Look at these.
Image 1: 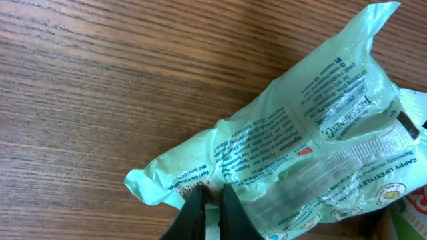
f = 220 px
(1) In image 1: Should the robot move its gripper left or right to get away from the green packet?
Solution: left
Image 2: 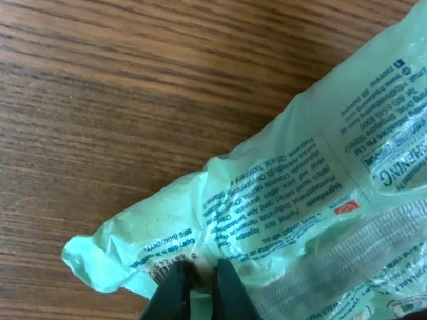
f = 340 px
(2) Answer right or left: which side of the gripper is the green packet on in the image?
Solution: right
